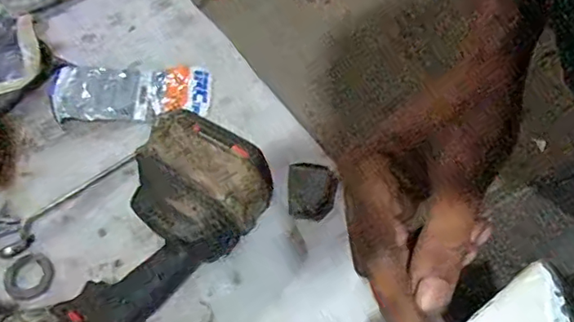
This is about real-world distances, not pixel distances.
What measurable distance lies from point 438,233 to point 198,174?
27.8 centimetres

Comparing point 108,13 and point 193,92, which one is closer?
point 193,92

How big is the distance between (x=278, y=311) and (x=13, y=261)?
0.869 ft

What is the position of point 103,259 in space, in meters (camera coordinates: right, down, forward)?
(-0.178, 0.096, 0.532)

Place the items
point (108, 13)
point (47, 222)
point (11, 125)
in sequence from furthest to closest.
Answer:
point (108, 13)
point (11, 125)
point (47, 222)

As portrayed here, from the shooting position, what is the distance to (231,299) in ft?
1.602

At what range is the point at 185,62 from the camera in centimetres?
66.6

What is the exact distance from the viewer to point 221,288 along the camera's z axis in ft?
1.625

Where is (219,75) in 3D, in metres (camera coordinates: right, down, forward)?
(-0.079, -0.100, 0.646)

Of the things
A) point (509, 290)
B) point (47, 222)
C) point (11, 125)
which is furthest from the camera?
point (11, 125)

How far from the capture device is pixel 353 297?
18.12 inches

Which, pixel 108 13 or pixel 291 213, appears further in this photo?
pixel 108 13

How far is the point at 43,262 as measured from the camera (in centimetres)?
53.0

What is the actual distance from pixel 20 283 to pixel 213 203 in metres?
0.212

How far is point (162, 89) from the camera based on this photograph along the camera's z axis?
25.23 inches

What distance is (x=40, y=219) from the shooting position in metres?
0.551

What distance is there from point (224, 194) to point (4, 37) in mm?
391

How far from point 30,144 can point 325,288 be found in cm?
37.3

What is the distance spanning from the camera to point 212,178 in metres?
0.477

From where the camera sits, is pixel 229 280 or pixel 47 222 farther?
pixel 47 222

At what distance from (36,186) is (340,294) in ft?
1.104

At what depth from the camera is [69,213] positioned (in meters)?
0.559

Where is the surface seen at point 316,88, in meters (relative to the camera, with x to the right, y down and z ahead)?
(0.034, -0.083, 0.627)
